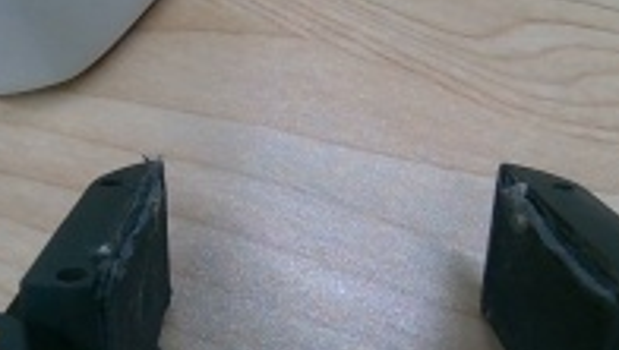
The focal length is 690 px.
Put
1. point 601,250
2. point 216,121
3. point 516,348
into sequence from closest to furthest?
point 601,250, point 516,348, point 216,121

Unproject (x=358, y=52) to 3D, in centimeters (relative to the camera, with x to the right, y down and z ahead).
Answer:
(0.9, -2.4, 13.5)

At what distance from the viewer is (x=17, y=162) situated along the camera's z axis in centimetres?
11.8

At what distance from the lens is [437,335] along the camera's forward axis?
10.6cm

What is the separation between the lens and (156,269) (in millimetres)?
87

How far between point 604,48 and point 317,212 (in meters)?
0.07

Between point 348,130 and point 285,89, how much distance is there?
0.58 inches

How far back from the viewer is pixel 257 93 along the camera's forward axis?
129 millimetres

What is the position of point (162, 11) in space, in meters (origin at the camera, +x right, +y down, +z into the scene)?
(-0.030, -0.033, 0.138)

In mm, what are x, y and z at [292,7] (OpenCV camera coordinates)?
(-4, -34, 140)

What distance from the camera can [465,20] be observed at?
14.0 centimetres

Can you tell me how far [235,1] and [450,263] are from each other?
0.224 feet

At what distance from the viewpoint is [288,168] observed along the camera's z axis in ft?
0.39

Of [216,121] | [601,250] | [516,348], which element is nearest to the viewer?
[601,250]

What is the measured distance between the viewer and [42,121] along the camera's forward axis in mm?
123

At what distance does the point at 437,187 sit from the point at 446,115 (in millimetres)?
16

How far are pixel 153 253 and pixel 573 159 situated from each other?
7.8 centimetres

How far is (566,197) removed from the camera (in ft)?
0.29

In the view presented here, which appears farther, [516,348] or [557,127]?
[557,127]

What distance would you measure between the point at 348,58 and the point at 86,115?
51 mm

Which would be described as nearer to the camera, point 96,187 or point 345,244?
point 96,187

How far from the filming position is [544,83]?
13.3 centimetres
